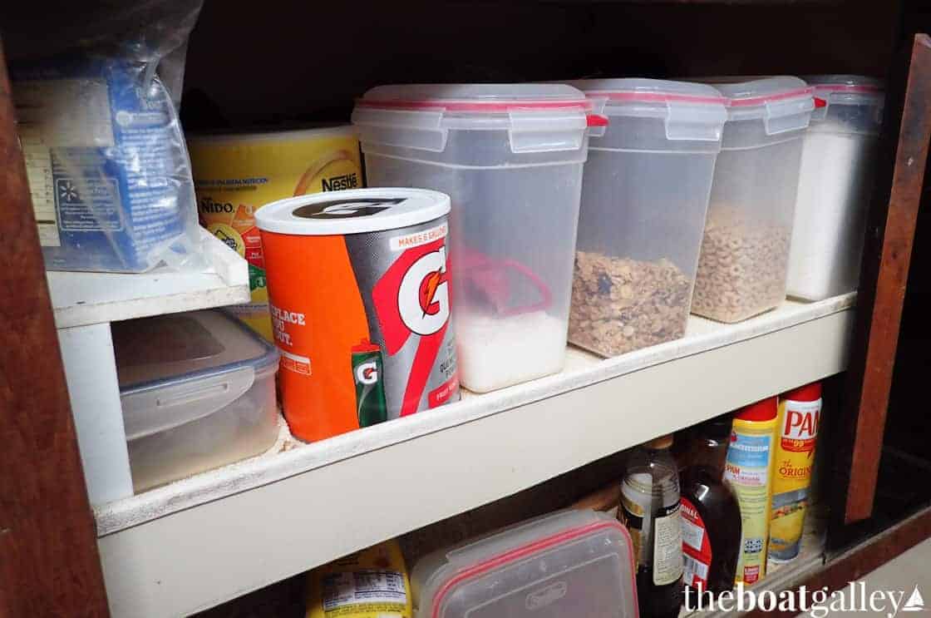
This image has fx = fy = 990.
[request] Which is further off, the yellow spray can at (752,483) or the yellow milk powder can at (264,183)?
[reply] The yellow spray can.
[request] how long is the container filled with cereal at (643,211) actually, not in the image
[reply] Approximately 23.7 cm.
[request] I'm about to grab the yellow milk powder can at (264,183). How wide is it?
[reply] Approximately 15.6 cm.
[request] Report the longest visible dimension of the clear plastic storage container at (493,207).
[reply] Approximately 23.7 cm.
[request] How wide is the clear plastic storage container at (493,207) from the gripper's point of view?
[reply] Approximately 16.6 cm.
